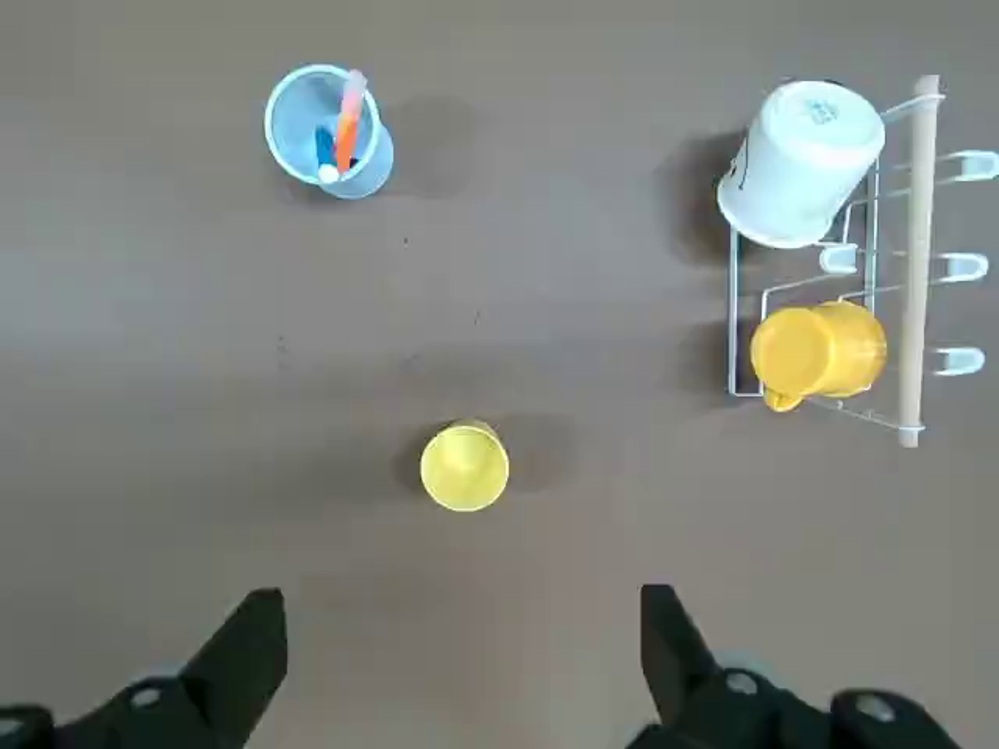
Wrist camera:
(1) Reading the photo as a north-up map, which of the blue cup at [303, 102] or the yellow IKEA cup at [828, 350] would you reach first when walking in from its northern edge?
a: the blue cup b: the yellow IKEA cup
Solution: a
(2) Which way do you tap the blue cup at [303, 102], left or right in this view, to open the gap between it and the yellow IKEA cup at [828, 350]?
a: right b: left
Solution: b
(3) Starting above the blue cup at [303, 102], does the gripper need to move right in the image to reach the yellow IKEA cup at [828, 350]?
a: yes b: no
Solution: a
